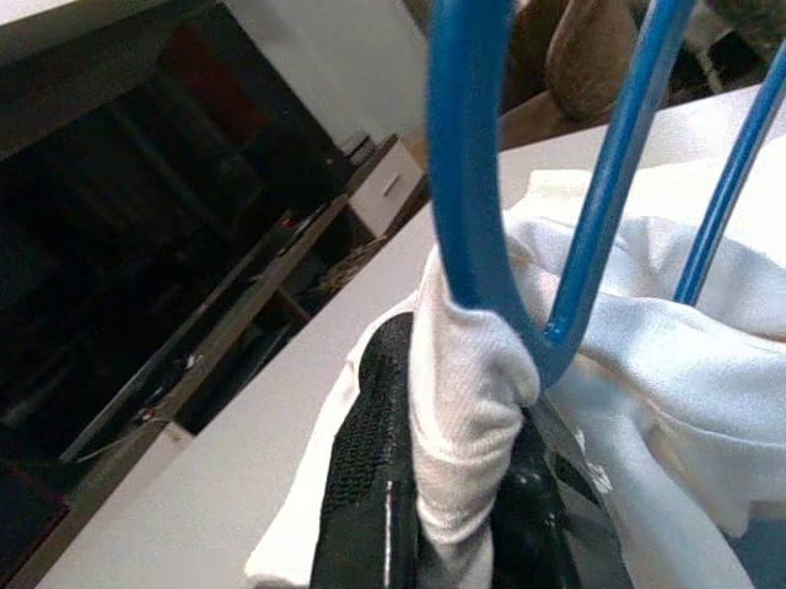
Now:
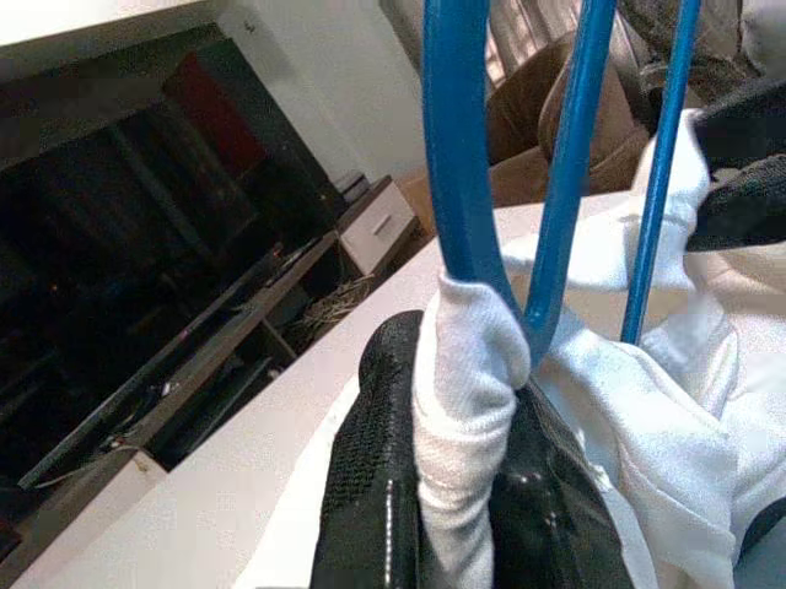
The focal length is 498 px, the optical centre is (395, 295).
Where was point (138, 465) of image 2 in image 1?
[169, 435]
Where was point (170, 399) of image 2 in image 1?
[195, 370]
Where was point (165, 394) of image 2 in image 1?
[189, 366]
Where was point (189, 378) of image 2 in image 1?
[212, 350]
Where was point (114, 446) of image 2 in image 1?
[146, 418]
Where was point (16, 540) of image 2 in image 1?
[64, 510]
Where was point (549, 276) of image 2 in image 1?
moved
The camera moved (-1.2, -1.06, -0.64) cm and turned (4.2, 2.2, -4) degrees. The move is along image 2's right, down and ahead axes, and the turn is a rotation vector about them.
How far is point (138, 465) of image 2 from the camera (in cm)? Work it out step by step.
Match in image 1: (169, 435)
Lens distortion: small
Corrected for the turn = (169, 435) rotated by (-4.2, -2.2, 4) degrees = (129, 461)
Parallax in x = 129 - 138 = -9 px, too small to triangulate
Depth by eye ≈ 106.7 cm
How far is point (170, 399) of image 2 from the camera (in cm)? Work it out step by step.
Match in image 1: (195, 370)
Lens distortion: small
Corrected for the turn = (195, 370) rotated by (-4.2, -2.2, 4) degrees = (163, 394)
Parallax in x = 163 - 170 = -7 px, too small to triangulate
Depth by eye ≈ 113.8 cm
